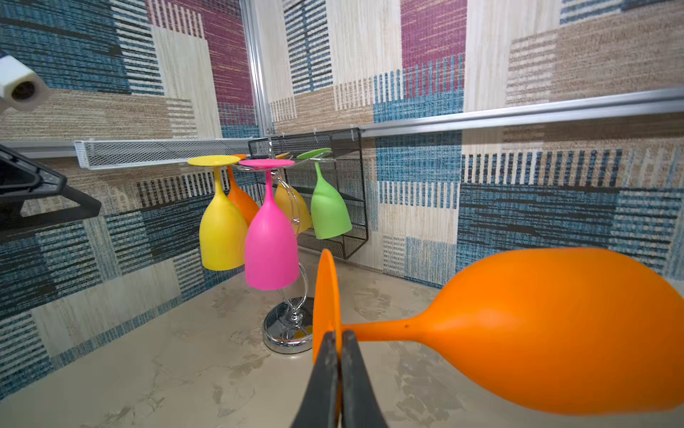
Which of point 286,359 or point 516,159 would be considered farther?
point 516,159

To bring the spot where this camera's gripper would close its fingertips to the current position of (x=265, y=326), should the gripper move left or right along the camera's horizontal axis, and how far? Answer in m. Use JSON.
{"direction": "left", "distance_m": 0.154}

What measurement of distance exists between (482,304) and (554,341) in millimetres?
31

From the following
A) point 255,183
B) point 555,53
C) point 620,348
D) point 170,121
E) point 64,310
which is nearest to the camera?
point 620,348

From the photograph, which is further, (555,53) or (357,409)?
(555,53)

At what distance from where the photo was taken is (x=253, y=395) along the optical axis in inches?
15.27

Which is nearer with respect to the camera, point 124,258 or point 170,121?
point 124,258

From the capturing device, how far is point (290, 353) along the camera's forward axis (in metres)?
0.457

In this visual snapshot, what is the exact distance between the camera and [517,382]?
0.115 meters

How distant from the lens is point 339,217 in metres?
0.478

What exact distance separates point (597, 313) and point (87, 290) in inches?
32.63

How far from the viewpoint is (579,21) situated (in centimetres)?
39.3

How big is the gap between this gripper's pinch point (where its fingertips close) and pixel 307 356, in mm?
414

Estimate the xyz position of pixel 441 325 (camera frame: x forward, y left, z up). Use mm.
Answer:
(130, -56, -57)

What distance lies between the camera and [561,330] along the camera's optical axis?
0.371 ft

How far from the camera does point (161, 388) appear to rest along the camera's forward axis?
1.354 feet

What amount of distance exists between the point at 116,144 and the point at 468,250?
84.7 centimetres

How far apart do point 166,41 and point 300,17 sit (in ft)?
1.174

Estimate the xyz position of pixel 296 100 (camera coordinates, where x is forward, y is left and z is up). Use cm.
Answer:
(77.1, 13.5, 33.2)

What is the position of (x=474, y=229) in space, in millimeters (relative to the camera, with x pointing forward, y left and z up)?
(568, -322, -39)

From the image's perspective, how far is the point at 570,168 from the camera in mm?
446

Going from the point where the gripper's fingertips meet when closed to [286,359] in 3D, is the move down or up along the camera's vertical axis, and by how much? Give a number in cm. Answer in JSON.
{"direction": "down", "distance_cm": 20.6}

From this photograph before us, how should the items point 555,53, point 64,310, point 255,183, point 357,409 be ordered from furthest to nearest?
point 255,183
point 64,310
point 555,53
point 357,409

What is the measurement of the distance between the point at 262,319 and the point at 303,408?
0.556 m

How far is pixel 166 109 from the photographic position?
63.7 centimetres

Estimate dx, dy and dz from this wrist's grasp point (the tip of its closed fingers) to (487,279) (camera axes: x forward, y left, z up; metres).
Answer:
(0.040, -0.084, 0.015)

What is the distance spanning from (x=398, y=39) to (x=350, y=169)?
31.9cm
